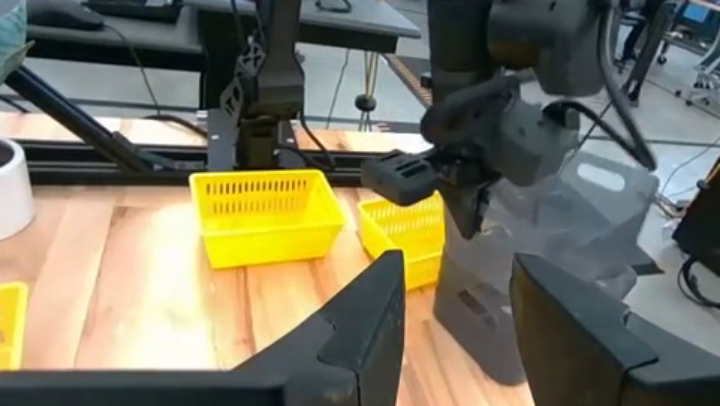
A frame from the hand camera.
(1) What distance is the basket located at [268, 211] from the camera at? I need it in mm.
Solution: around 594 mm
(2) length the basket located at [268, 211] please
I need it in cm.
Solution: around 16.3 cm
